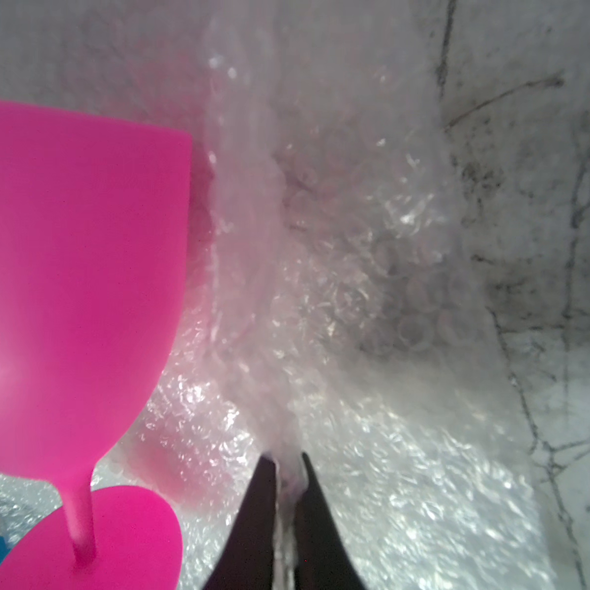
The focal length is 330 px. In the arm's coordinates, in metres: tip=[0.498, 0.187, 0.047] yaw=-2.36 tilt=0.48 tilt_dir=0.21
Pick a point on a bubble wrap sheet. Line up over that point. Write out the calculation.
Bubble wrap sheet: at (337, 353)
Where the gripper would land: (320, 416)
Offset right in the image ≈ 0.006 m
Offset up in the image ≈ 0.025 m
Image right, in the arm's axes = (cos(yaw), sin(yaw)) = (cos(-2.36), sin(-2.36)) = (-0.710, -0.704)
Image up, in the arm's axes = (-sin(yaw), cos(yaw)) = (0.704, -0.710)
Move = offset right * image right + offset up * image up = 0.006 * (-0.710, -0.704) + 0.025 * (0.704, -0.710) = (0.013, -0.022) m
Target = tip + move = (0.498, 0.187) + (0.013, -0.022) = (0.511, 0.165) m
Length of the move = sqrt(0.013^2 + (-0.022)^2) = 0.026 m
Lined up before moving (within 0.02 m)? 0.026 >= 0.02, so no
